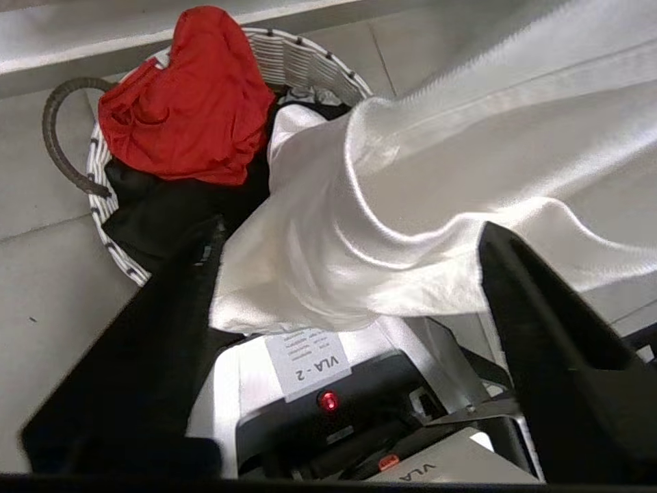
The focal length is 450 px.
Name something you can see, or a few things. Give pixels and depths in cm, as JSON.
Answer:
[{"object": "laundry basket", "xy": [298, 59], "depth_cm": 59.3}, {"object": "red cloth", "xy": [189, 96], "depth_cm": 48.7}, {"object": "black garment", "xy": [162, 205], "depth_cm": 51.1}]

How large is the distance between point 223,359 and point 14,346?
0.444 m

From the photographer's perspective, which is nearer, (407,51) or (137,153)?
(137,153)

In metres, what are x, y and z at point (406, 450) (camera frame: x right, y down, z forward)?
(0.075, 0.200, 0.431)

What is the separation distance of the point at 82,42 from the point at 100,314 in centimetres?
47.1

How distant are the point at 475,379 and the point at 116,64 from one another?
83.0 centimetres

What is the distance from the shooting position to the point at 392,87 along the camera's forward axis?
0.981 m

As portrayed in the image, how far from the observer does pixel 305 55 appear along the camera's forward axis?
0.585 metres

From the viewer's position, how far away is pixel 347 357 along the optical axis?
612 millimetres

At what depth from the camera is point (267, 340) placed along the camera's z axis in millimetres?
584

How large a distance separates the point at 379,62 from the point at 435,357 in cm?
64.9

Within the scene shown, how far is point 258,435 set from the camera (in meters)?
0.569

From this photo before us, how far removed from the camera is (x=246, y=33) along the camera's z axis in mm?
556

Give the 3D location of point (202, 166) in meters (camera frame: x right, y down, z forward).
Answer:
(-0.147, -0.093, 0.508)

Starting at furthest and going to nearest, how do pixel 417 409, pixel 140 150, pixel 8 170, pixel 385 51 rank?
pixel 385 51, pixel 8 170, pixel 417 409, pixel 140 150

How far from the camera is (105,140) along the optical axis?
511mm

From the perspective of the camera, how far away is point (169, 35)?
2.584 feet

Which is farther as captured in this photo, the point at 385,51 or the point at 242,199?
the point at 385,51
